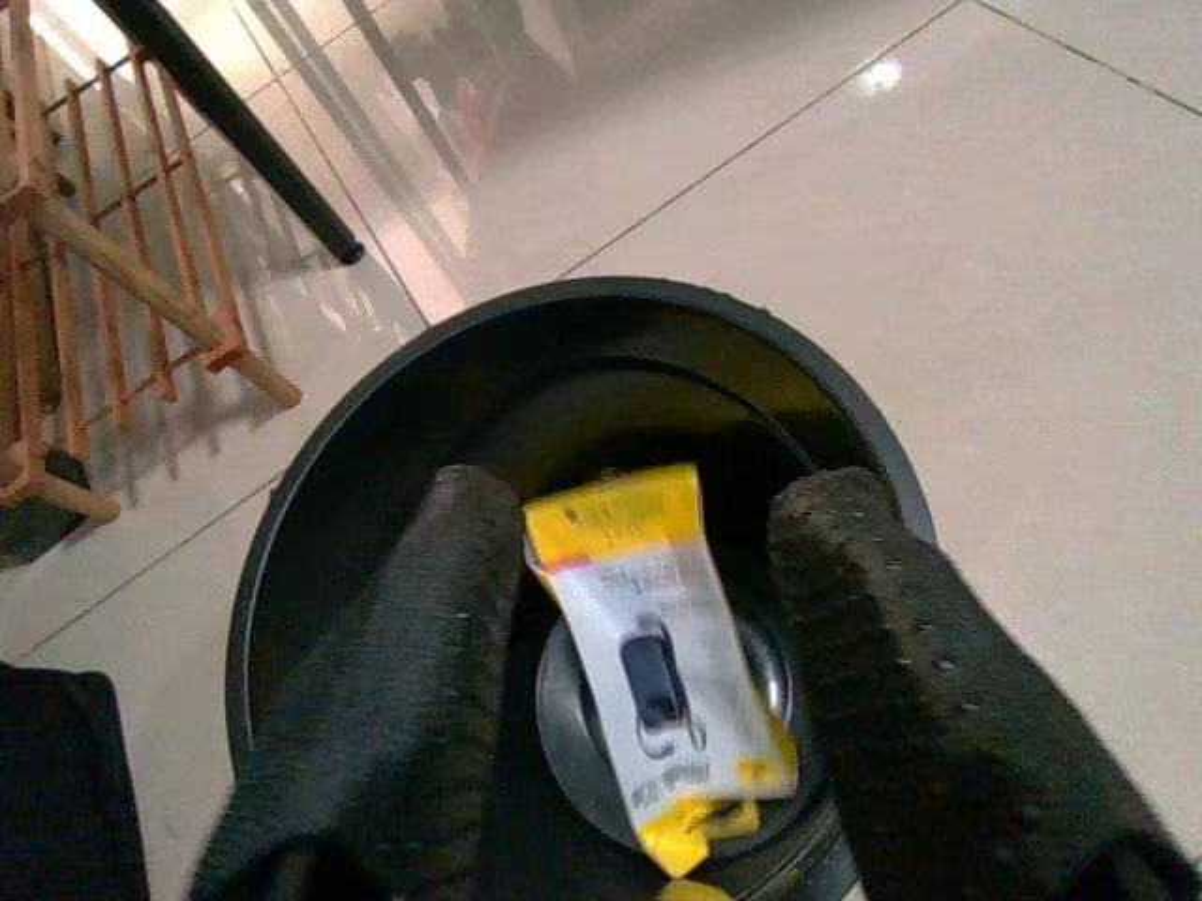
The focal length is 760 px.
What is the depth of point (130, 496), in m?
0.69
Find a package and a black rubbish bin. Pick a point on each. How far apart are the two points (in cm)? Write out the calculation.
Package: at (695, 742), depth ≈ 40.6 cm
Black rubbish bin: at (566, 383), depth ≈ 34.8 cm
Offset in the image plane ≈ 19.8 cm
Depth offset = 40.6 - 34.8 = 5.8 cm
Distance = √(offset in the image plane² + depth offset²) = √(19.8² + 5.8²) = 20.6 cm
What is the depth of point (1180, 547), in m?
0.42
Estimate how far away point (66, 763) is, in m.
0.54
